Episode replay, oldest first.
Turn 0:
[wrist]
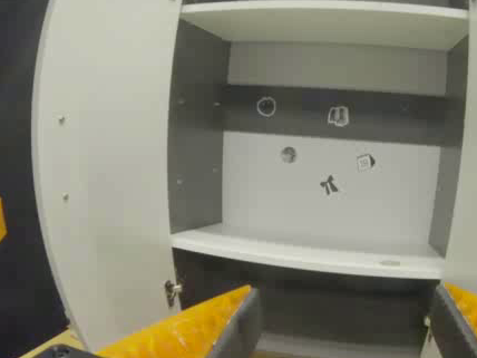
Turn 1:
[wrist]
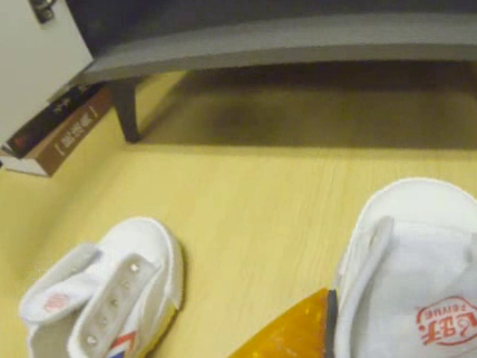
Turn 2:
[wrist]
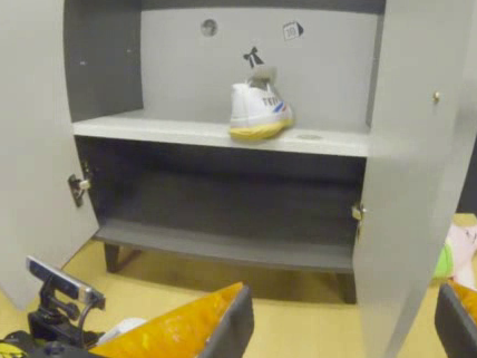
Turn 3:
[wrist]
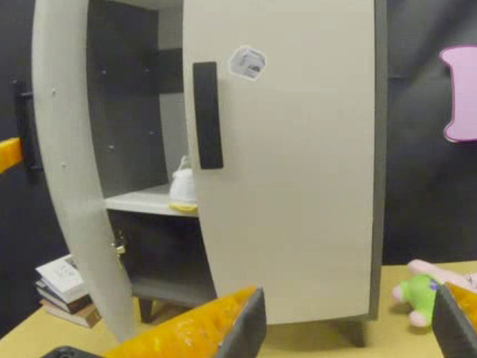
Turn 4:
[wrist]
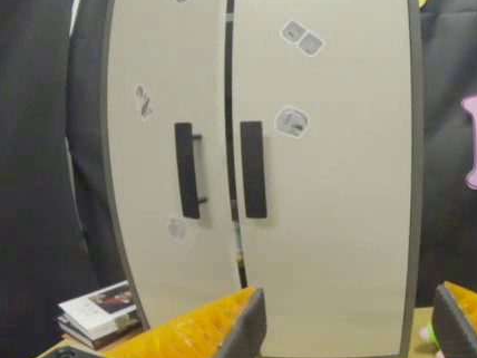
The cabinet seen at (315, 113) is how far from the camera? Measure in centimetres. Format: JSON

{"estimate_cm": 45.1}

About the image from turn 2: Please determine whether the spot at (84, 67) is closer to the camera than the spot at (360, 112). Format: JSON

{"estimate": true}

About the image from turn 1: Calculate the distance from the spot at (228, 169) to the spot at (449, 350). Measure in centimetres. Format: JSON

{"estimate_cm": 26.9}

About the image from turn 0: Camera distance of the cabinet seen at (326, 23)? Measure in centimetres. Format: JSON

{"estimate_cm": 55.8}

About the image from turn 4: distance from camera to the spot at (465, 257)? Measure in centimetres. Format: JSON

{"estimate_cm": 91.3}

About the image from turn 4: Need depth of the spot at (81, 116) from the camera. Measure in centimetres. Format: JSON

{"estimate_cm": 120.2}

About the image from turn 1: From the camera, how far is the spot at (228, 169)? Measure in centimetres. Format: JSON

{"estimate_cm": 33.5}

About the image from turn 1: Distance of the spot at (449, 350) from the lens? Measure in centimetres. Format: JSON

{"estimate_cm": 8.7}

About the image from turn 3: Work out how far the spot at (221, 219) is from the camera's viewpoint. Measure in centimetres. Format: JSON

{"estimate_cm": 51.6}

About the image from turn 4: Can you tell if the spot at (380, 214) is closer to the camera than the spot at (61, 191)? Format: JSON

{"estimate": true}

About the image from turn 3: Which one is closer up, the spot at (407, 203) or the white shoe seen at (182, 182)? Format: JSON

{"estimate": "white shoe seen at (182, 182)"}

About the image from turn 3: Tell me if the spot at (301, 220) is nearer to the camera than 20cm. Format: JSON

{"estimate": false}

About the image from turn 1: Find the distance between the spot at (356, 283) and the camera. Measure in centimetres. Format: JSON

{"estimate_cm": 13.3}

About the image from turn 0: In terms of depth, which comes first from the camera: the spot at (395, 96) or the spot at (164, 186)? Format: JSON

{"estimate": "spot at (164, 186)"}

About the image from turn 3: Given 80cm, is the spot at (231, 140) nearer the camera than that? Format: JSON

{"estimate": true}

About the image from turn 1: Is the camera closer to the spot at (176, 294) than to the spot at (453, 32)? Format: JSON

{"estimate": false}

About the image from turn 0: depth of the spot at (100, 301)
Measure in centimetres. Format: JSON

{"estimate_cm": 43.3}

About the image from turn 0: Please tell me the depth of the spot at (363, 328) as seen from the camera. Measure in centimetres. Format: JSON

{"estimate_cm": 59.6}

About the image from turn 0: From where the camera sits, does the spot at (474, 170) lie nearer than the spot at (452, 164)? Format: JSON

{"estimate": true}

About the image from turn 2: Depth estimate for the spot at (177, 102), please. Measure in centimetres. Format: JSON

{"estimate_cm": 76.6}

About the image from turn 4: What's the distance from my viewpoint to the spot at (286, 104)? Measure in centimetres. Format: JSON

{"estimate_cm": 45.5}

